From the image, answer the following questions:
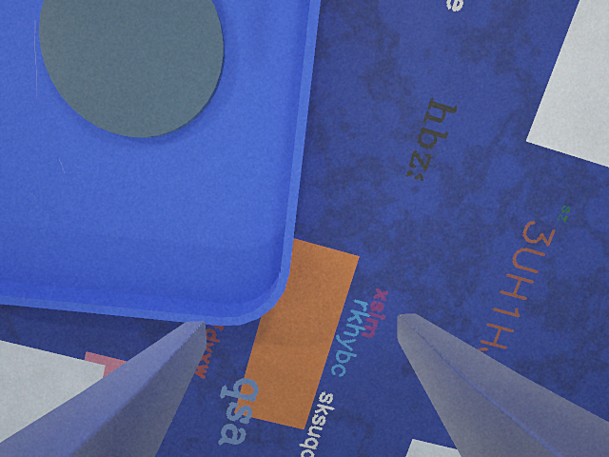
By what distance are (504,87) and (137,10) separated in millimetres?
192

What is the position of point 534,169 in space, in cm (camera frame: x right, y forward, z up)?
(12.9, 17.7, 3.3)

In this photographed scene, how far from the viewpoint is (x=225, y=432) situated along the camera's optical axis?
20.0 cm

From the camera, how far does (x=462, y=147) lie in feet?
0.573

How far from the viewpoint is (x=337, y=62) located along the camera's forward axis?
16.6 cm

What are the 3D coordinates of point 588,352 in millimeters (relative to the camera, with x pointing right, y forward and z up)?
(176, 196, -77)

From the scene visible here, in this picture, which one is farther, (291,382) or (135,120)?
(291,382)

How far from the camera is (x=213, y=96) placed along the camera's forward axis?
6.48 inches

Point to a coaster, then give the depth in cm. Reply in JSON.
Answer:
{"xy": [133, 61], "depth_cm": 15.7}

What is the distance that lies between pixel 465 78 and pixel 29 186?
0.789 ft

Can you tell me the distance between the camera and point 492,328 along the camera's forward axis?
0.192m

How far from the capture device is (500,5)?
0.536 ft

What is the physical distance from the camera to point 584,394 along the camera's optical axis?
0.201 meters

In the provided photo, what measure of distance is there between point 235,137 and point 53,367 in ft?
0.577

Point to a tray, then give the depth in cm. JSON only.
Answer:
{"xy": [159, 194], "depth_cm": 17.2}

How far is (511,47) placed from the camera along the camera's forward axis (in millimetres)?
167

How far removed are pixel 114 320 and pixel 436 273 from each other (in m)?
0.191
